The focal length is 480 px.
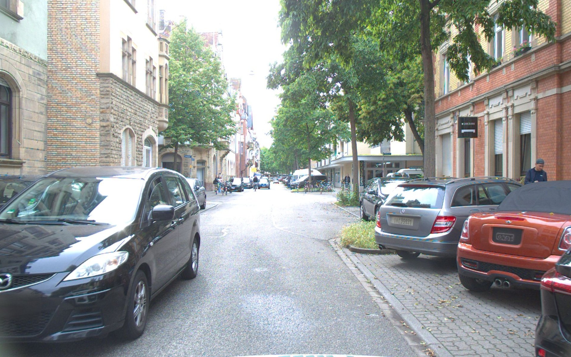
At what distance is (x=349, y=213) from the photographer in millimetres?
20116

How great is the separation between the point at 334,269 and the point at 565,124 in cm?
950

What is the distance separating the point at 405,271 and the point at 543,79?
10.00 m

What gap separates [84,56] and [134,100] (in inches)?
143

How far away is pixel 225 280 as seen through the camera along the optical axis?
7153 mm

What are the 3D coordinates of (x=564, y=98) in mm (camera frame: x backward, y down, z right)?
(-13612, -2176, 7927)

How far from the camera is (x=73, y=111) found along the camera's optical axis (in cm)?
1994

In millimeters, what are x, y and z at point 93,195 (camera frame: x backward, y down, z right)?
(-6624, 223, -2624)

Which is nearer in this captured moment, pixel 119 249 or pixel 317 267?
pixel 119 249

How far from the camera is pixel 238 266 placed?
8257 mm

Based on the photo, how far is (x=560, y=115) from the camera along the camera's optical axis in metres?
13.7

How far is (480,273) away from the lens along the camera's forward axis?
590 centimetres

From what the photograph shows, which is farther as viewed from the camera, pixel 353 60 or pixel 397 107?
pixel 397 107

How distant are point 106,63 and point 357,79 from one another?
1100cm

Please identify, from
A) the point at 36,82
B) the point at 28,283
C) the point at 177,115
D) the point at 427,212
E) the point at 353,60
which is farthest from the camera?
the point at 177,115

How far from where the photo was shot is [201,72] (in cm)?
3975

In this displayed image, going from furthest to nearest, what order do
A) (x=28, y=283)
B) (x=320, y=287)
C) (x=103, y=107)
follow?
(x=103, y=107), (x=320, y=287), (x=28, y=283)

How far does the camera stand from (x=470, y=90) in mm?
20284

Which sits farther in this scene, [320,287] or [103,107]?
[103,107]

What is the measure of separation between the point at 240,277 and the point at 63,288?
3563mm

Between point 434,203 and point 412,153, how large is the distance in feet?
132

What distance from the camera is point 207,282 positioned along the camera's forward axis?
7.08m

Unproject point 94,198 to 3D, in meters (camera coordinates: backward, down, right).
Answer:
(-6.53, 0.26, -2.57)
